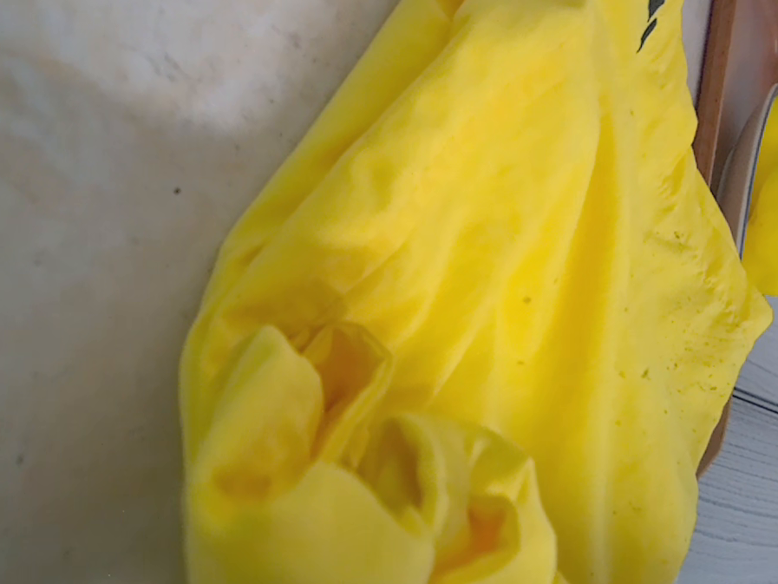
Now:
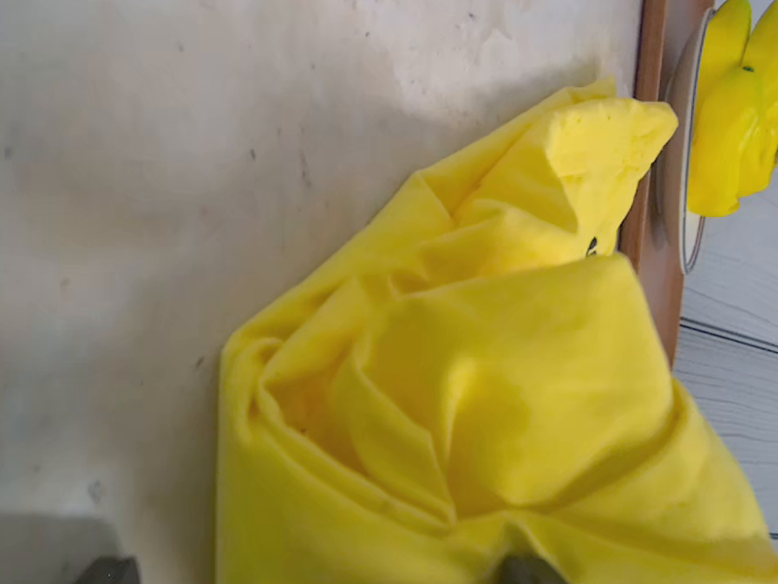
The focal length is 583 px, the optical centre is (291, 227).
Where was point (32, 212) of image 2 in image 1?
[39, 501]
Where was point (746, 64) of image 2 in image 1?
out of view
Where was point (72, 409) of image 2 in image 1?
out of view
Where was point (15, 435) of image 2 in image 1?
out of view
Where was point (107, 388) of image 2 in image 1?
out of view
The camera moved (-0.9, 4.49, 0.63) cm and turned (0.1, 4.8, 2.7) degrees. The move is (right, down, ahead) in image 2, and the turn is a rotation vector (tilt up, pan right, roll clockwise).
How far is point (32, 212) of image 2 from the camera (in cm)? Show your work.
Same point in image 1: (39, 501)
Lens distortion: small, but non-square pixels can throw off triangulation
Estimated depth ≈ 8.2 cm
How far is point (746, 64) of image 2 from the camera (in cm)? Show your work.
Same point in image 1: out of view, so can't triangulate
Estimated depth ≈ 43.1 cm
